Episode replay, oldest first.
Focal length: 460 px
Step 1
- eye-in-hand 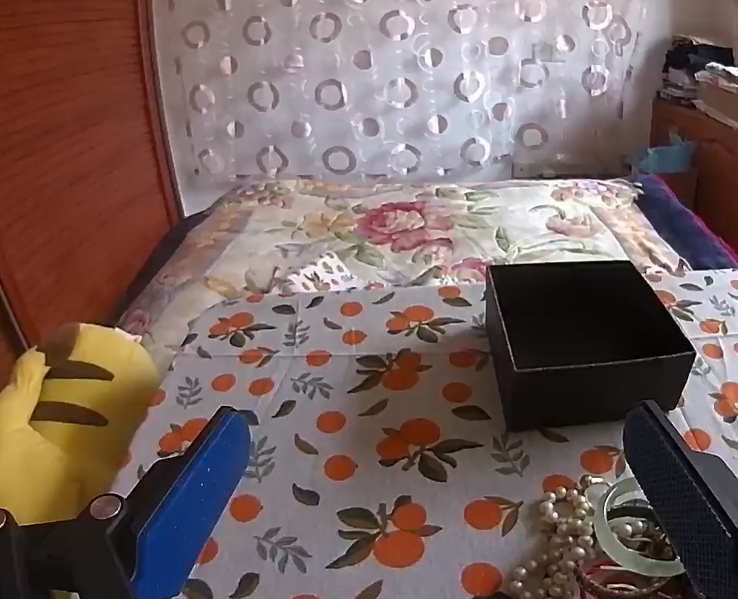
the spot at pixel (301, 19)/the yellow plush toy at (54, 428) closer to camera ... The yellow plush toy at (54, 428)
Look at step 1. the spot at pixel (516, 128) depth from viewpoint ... 79.6 in
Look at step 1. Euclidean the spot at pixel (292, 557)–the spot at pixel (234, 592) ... 1.6 in
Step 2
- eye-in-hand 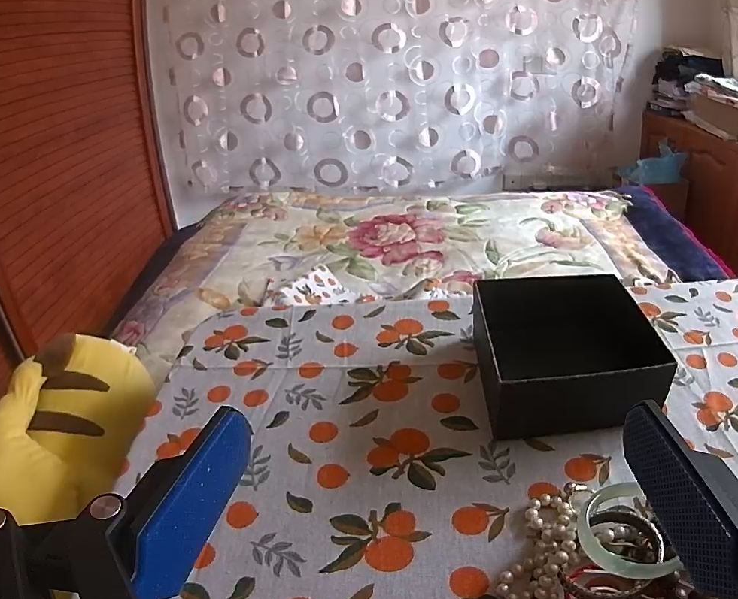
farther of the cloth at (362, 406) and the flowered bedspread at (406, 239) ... The flowered bedspread
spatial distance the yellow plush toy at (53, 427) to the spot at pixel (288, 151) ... 74.4 in
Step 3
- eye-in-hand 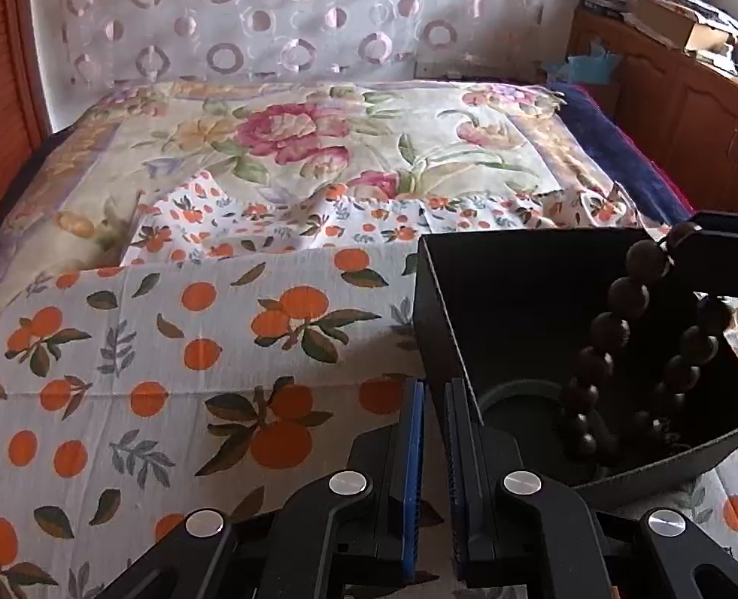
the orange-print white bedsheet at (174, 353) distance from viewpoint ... 9.0 in
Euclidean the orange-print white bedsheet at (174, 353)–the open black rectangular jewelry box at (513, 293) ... 7.1 in
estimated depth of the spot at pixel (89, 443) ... 7.4 in
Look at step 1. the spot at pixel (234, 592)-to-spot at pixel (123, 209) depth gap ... 32.6 in
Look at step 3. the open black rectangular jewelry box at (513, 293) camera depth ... 9.1 in
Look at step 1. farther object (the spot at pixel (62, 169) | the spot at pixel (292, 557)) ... The spot at pixel (62, 169)
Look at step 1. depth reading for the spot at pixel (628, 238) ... 41.9 in
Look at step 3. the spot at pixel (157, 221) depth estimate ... 24.2 in
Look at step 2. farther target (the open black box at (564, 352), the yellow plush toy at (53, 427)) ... The yellow plush toy
